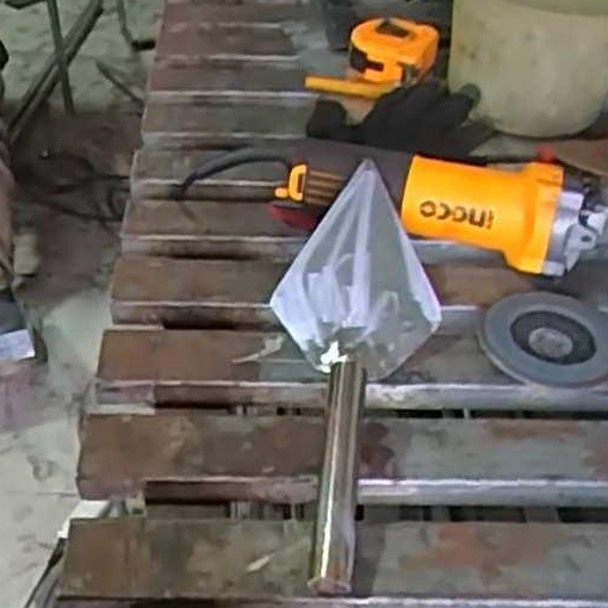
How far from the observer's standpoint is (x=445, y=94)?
786mm

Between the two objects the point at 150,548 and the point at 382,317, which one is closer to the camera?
the point at 150,548

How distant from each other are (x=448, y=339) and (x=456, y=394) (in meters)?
0.038

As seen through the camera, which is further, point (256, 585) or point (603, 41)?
point (603, 41)

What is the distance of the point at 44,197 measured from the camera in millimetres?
2197

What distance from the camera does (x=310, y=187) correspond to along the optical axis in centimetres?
66.1

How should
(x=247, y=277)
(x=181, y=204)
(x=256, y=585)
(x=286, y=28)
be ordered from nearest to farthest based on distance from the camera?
1. (x=256, y=585)
2. (x=247, y=277)
3. (x=181, y=204)
4. (x=286, y=28)

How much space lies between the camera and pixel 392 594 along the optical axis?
1.494 ft

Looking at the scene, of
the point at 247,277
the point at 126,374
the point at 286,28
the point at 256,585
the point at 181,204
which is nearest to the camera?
the point at 256,585

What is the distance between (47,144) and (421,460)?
6.858ft

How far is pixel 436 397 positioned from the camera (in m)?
0.576

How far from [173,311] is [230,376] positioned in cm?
7.9

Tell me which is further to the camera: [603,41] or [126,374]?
[603,41]

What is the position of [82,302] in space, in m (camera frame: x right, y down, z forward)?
(-0.491, -0.004, 1.919)

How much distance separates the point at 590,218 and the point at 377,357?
179 millimetres

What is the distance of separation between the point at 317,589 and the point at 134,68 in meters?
2.478

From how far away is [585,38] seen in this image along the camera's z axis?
0.717 meters

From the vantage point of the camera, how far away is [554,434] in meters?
0.542

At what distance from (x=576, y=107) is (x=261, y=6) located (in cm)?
39.6

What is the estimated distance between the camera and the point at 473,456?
52.4 centimetres

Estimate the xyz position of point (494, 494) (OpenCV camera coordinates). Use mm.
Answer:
(111, 111, 518)

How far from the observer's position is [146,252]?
0.673m

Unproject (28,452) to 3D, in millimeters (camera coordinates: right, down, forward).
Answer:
(-517, 278, 1608)
